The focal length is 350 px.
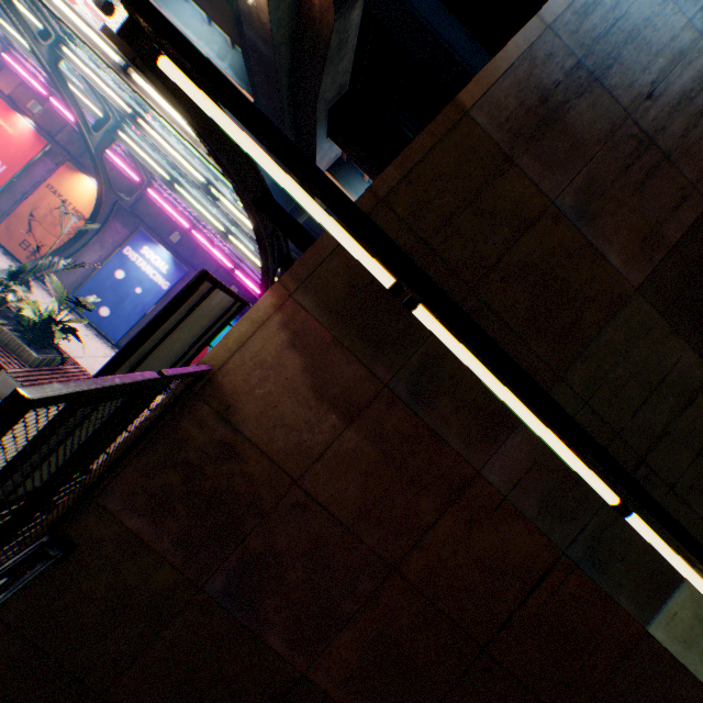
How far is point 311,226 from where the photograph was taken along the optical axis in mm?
36406

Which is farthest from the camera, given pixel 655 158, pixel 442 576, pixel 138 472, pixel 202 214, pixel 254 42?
pixel 254 42

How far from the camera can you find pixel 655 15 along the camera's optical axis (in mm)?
4422

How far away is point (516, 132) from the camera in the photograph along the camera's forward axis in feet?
13.9

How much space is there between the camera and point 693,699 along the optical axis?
448 cm

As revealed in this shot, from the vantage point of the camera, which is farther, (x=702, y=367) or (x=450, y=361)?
(x=702, y=367)

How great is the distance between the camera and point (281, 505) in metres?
3.94

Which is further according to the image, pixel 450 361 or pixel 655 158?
pixel 655 158

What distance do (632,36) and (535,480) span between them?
5637 mm

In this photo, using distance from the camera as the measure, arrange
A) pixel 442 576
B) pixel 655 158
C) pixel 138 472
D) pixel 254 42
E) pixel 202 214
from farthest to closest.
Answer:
1. pixel 254 42
2. pixel 202 214
3. pixel 655 158
4. pixel 442 576
5. pixel 138 472

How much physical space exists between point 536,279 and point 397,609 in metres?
4.22

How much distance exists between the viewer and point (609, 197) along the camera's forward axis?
4355 mm

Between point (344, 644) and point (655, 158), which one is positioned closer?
point (344, 644)

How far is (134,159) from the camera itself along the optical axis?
41.7ft

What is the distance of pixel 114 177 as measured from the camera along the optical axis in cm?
1495

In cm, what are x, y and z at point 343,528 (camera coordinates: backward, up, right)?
(-401, -202, -9)

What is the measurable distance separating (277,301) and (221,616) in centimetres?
353

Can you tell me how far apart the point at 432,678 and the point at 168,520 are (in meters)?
3.56

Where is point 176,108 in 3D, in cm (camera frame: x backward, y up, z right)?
(-283, 196, -141)

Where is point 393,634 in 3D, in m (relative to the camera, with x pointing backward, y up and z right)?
(-4.07, -3.28, 0.49)

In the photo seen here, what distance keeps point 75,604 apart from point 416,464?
12.9 ft

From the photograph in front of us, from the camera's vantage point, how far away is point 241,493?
153 inches

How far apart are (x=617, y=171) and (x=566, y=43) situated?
168 cm
